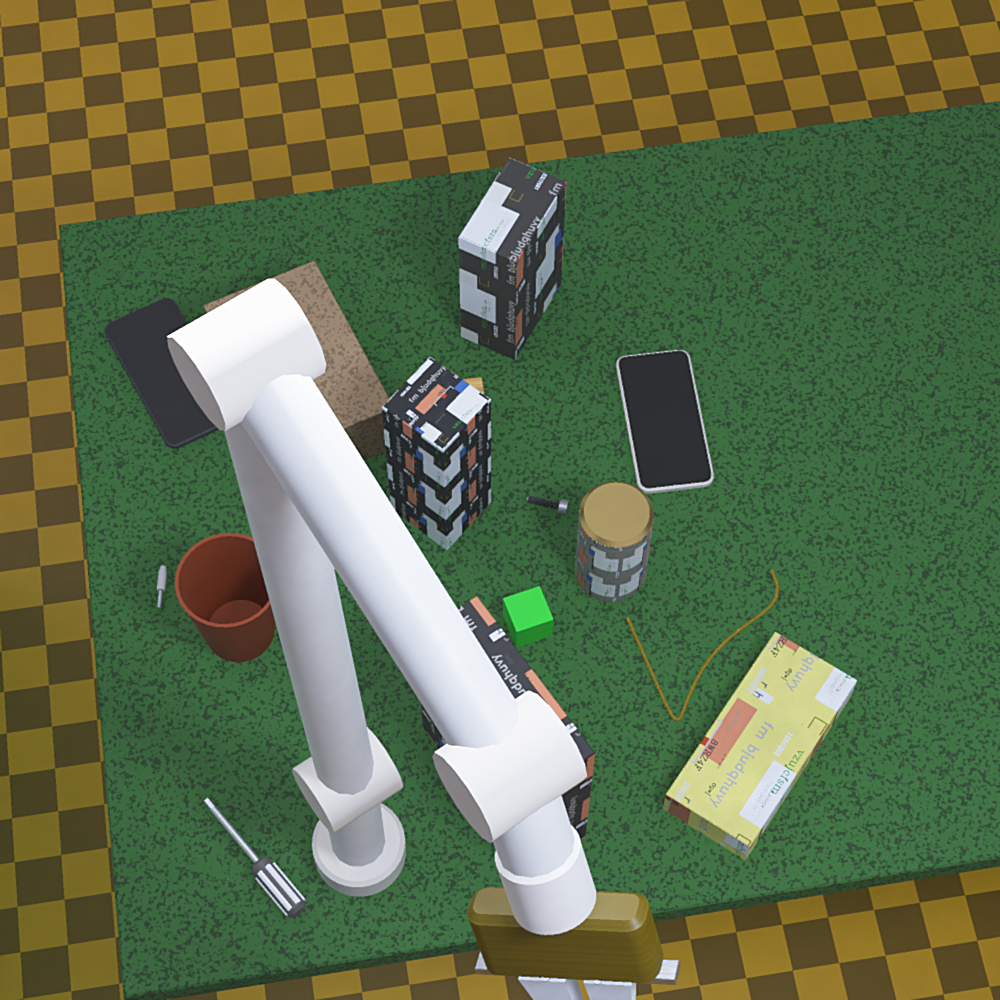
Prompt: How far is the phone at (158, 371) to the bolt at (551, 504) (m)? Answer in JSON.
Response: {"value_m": 0.41}

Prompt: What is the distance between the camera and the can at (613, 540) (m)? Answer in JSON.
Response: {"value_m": 1.89}

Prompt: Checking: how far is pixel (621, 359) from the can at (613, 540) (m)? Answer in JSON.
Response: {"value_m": 0.28}

